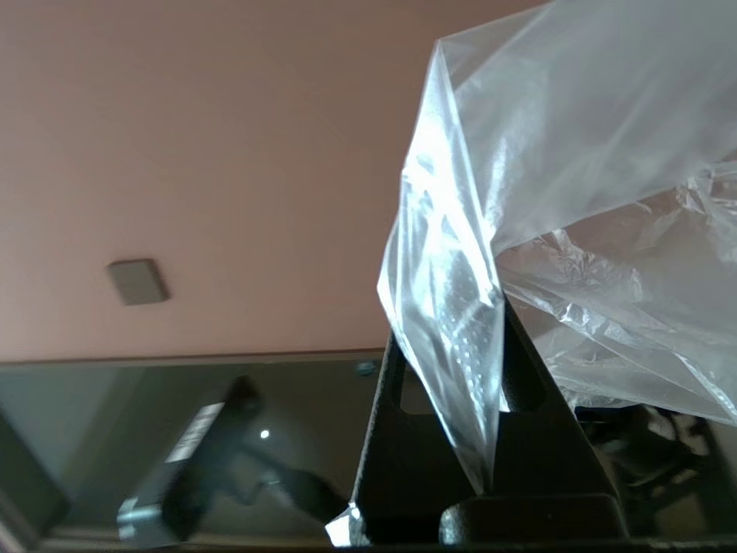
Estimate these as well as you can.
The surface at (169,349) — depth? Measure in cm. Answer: roughly 100.2 cm
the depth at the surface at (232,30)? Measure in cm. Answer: roughly 70.1 cm
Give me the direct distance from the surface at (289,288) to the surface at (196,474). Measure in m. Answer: roughly 0.621 m
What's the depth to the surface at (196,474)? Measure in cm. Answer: roughly 27.3 cm
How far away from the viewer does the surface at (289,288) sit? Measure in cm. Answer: roughly 88.6 cm
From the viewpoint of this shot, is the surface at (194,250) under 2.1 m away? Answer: yes
